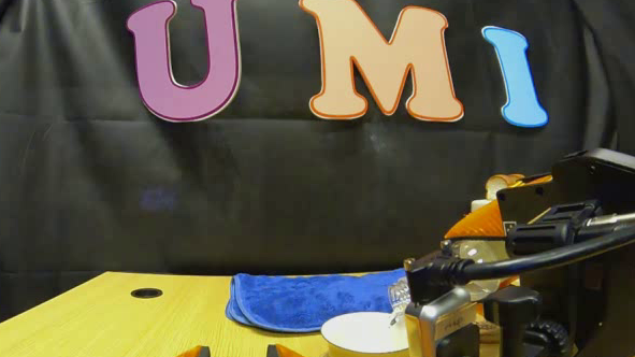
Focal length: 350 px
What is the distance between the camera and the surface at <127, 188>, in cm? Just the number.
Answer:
60.6
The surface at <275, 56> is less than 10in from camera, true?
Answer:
No
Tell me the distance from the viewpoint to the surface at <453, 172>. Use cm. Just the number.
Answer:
70.1
